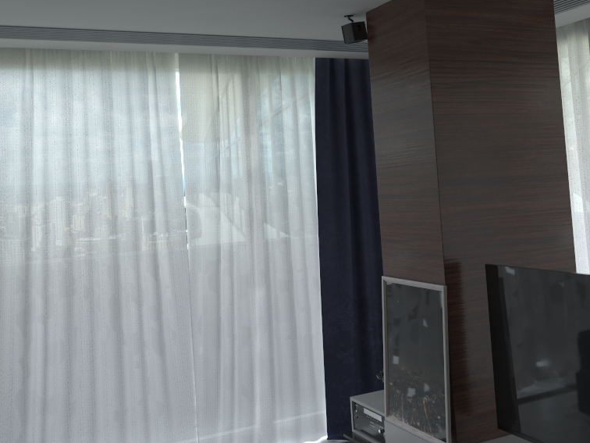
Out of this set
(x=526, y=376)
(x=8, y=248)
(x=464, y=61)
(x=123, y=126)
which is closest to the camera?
(x=526, y=376)

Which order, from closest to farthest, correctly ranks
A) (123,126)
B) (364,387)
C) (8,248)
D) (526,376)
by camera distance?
(526,376), (8,248), (123,126), (364,387)

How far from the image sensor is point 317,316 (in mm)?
4733

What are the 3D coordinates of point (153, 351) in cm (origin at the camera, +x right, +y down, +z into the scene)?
(-85, 77, 425)

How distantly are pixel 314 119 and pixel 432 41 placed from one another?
1717 mm

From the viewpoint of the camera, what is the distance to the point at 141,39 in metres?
3.75

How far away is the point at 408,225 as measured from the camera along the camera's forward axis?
3.29 m

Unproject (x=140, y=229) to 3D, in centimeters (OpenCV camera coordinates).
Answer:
(-93, 4, 421)

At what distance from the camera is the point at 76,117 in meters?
4.03

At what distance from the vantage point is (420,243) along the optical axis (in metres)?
3.22

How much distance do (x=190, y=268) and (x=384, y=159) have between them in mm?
1524

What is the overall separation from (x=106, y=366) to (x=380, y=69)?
2339mm

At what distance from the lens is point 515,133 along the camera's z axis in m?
3.25

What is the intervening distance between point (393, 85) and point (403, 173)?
43 centimetres

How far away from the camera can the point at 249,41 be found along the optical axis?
3990 mm

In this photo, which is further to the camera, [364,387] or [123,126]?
[364,387]

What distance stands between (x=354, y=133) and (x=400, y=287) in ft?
5.50

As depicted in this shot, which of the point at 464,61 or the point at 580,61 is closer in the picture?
the point at 464,61

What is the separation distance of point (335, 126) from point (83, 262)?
6.19 ft

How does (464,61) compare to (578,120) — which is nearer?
(464,61)

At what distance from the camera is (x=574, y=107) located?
4.15 metres

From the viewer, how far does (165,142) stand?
4.25 meters

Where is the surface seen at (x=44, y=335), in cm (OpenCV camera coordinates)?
(-141, 63, 395)
